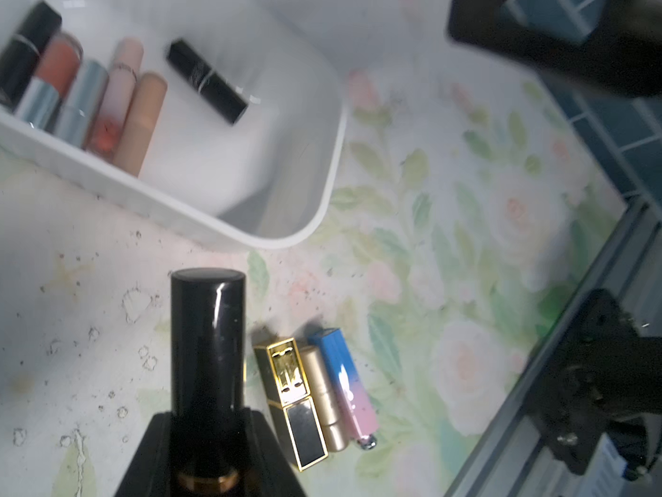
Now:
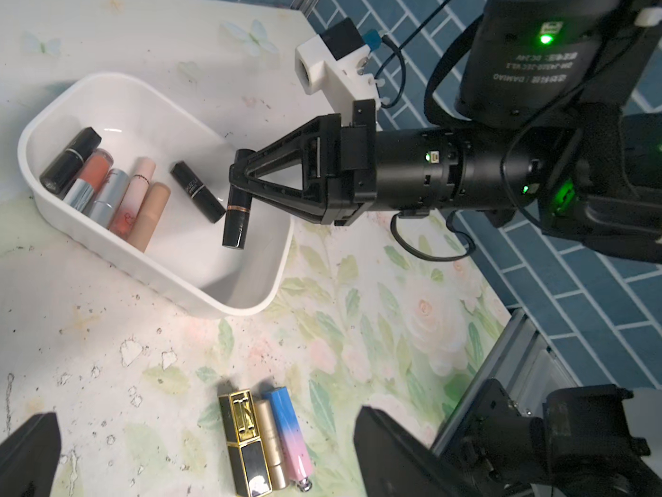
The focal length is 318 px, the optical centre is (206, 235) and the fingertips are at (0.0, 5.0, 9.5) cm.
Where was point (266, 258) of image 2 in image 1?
[306, 166]
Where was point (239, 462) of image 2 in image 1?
[284, 424]
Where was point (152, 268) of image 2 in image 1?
[148, 197]
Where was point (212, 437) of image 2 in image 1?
[249, 395]
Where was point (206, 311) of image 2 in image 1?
[228, 244]
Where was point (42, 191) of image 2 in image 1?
out of view
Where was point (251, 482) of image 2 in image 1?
[300, 447]
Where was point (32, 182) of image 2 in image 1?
out of view
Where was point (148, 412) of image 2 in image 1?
[166, 375]
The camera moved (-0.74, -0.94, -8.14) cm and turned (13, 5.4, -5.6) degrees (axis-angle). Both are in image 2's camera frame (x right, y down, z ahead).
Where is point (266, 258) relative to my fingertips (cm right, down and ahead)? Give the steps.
In image 1: (306, 166)
Lens distortion: small, but non-square pixels can throw off triangulation
Depth ≈ 32.6 cm
Right of the camera = (x - centre x) * depth / focal length = (266 - 206) * 32.6 / 318 = 6.2 cm
Down from the camera = (y - centre y) * depth / focal length = (258 - 235) * 32.6 / 318 = 2.4 cm
Offset = (right, down, depth) - fingertips = (6.2, 2.4, 32.6) - (0.0, 5.0, 9.5) = (6.2, -2.6, 23.1) cm
Between the fingers? no
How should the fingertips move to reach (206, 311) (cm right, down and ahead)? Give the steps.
In image 1: (228, 244)
Lens distortion: small
Corrected for the turn = (228, 244) rotated by (-13, -5.4, 5.6) degrees = (194, 319)
Parallax in x = 194 - 206 = -12 px
Pixels from centre = 194 - 206 = -12 px
Depth = (focal length * move right - pixels from centre * move ahead) / parallax = (318 * (-0.74) - (-12) * (-8.14)) / (-12) = (-235.32 - 97.68) / (-12) = -333 / (-12) = 27.8 cm
Right of the camera ≈ 0.0 cm
Down from the camera ≈ 6.2 cm
Offset = (right, down, depth) - fingertips = (0.0, 6.2, 27.8) - (0.0, 5.0, 9.5) = (0.0, 1.2, 18.3) cm
Between the fingers? no
